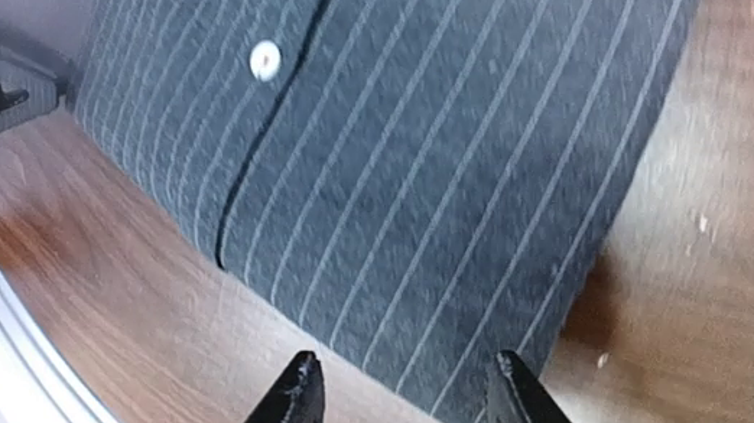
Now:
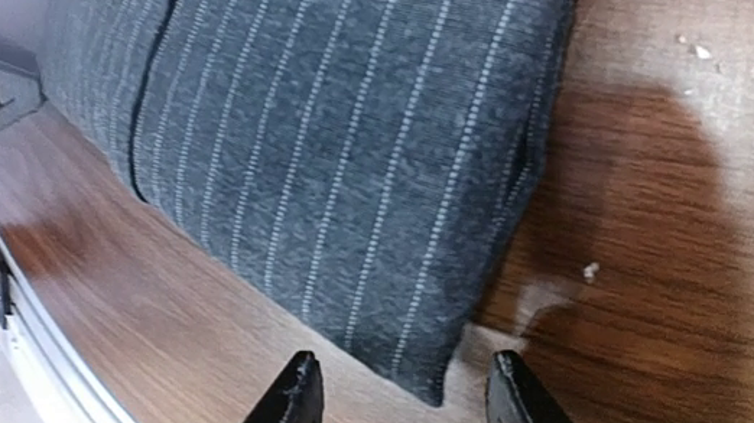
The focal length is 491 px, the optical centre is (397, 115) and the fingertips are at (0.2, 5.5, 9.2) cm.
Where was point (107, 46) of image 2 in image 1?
[191, 118]
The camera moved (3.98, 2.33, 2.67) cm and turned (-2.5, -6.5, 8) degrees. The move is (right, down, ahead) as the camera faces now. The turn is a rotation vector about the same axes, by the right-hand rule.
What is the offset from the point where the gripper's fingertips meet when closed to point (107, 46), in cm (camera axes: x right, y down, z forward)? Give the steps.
Same point in image 1: (191, 118)
Lens distortion: too large to triangulate
Depth by eye ≈ 14.1 cm
Right of the camera ≈ -9.5 cm
Down from the camera ≈ -2.3 cm
Offset = (right, down, depth) − fingertips = (-9.5, -2.3, 14.1) − (0.2, 5.5, 9.2) = (-9.7, -7.8, 4.9) cm
Between the fingers? no
